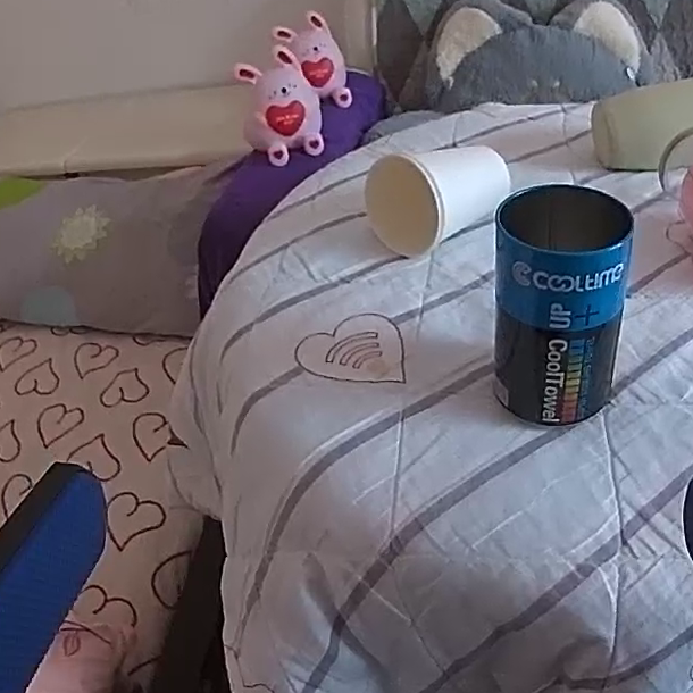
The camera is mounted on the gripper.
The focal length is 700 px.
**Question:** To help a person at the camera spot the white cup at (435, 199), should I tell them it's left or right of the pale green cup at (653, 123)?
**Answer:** Left

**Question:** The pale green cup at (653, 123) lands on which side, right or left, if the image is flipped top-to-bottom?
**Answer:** Right

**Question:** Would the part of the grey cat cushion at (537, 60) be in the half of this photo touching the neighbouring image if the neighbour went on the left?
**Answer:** No

